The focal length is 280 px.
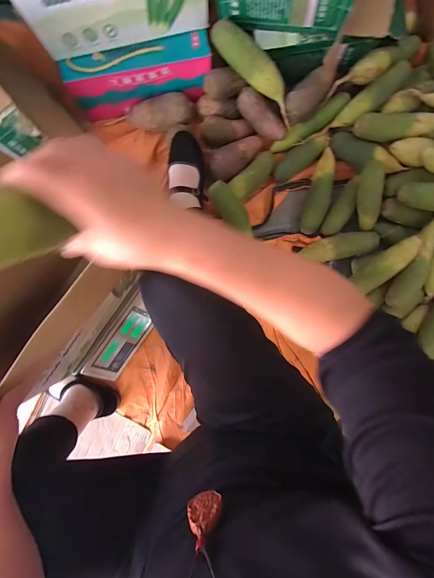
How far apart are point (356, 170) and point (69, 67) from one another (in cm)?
71.7

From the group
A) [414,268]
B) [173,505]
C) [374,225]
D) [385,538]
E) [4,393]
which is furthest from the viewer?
[374,225]

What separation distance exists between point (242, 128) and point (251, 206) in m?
0.198

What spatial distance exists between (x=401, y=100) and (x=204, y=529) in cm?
86.3

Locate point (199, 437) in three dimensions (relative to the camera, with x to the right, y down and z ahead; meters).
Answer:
(-0.027, 0.227, 0.424)

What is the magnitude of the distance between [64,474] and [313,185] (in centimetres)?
84.1

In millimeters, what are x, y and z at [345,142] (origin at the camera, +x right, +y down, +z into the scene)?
(318, -363, 689)

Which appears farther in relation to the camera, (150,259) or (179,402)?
(179,402)

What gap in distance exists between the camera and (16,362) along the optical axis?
1.227 ft

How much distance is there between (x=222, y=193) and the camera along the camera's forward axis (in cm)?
63.8

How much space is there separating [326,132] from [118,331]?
2.361 ft

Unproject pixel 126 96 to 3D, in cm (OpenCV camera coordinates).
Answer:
(-22.7, -48.0, 69.2)

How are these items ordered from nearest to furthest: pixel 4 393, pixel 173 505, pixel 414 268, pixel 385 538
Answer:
pixel 385 538 < pixel 173 505 < pixel 4 393 < pixel 414 268

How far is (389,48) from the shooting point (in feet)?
2.119

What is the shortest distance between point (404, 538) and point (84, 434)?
79.1cm

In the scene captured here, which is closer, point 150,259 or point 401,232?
point 150,259

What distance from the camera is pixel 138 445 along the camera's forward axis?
0.736m

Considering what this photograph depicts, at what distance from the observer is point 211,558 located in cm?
21.8

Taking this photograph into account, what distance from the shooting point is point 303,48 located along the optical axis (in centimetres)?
63.7

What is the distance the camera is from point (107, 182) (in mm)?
193

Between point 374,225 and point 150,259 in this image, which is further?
point 374,225

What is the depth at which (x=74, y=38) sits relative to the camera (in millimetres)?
577

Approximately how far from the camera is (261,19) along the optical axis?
0.596 metres
